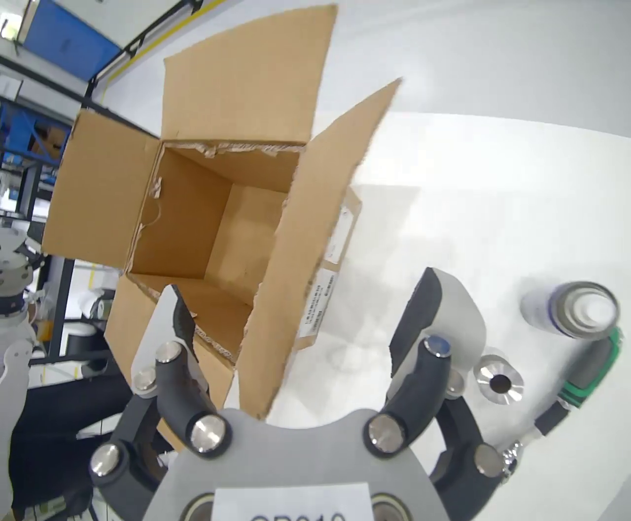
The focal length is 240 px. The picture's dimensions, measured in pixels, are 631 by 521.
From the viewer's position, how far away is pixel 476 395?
25.9 centimetres

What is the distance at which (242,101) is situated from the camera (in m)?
0.26

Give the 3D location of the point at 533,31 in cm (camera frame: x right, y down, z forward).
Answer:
(84.7, -85.1, 72.9)

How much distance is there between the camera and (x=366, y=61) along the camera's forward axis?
3.539 feet

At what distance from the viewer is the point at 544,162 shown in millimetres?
246

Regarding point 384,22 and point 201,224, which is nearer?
point 201,224

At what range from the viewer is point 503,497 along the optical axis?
23.0 centimetres

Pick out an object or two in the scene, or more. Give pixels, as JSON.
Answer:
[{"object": "green-collared cable", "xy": [590, 376]}, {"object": "small white-and-blue cylinder", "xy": [572, 308]}]

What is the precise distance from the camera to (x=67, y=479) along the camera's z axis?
1.920 feet

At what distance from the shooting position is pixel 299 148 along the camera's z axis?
0.749 ft

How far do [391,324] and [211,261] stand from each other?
1.254ft

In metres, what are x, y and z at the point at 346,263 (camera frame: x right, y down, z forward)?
(0.061, 0.006, 0.362)

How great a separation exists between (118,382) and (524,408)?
1.08m

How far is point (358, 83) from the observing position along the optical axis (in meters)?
1.08

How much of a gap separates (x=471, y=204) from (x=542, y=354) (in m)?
0.18

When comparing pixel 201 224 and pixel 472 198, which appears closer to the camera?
pixel 472 198

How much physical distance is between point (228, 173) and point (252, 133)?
200 mm

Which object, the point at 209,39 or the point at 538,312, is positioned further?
the point at 209,39
